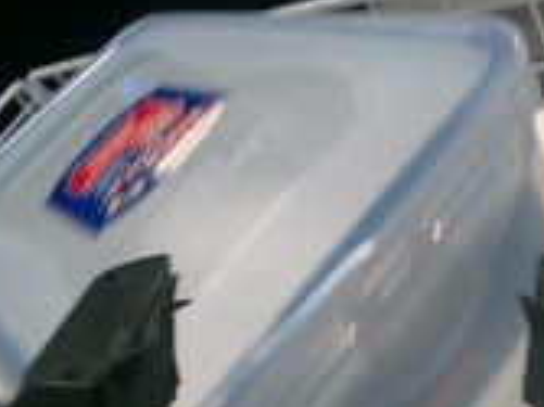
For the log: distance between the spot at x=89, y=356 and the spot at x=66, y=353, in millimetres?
4 millimetres
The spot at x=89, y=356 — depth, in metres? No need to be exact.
0.08 metres
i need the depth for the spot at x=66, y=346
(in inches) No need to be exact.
3 inches
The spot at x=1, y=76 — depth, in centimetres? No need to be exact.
122 centimetres
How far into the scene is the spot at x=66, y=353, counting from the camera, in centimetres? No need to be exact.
8 centimetres
